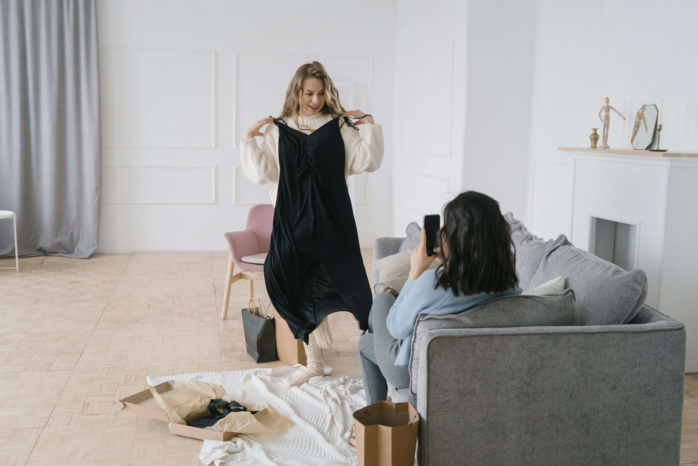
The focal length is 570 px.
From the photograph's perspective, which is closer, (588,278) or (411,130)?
(588,278)

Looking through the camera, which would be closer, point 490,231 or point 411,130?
point 490,231

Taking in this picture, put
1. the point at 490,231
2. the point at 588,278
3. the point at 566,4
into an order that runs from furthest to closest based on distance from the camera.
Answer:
the point at 566,4, the point at 588,278, the point at 490,231

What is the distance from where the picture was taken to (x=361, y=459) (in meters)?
1.58

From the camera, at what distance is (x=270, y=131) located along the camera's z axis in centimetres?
255

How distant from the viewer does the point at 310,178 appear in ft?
8.06

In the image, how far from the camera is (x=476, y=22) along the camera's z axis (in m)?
4.08

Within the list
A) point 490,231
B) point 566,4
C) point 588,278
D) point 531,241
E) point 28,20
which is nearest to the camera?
point 490,231

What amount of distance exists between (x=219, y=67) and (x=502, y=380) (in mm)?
4718

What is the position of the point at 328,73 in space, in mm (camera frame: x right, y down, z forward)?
(-196, -1486, 5309)

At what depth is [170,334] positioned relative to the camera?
3254 mm

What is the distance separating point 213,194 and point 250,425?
381 centimetres

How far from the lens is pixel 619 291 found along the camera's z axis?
5.50ft

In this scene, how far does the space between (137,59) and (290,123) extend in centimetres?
344

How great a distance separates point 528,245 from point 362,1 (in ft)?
13.3

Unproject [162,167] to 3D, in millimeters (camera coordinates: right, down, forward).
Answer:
(-1805, -636, 5496)

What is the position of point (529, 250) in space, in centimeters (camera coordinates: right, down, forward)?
(74, 7, 234)

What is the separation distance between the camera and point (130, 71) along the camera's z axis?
208 inches

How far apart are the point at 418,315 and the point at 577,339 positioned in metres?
0.42

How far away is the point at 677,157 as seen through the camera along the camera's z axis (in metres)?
2.54

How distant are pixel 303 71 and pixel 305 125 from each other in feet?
0.76

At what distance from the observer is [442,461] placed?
1.50 m
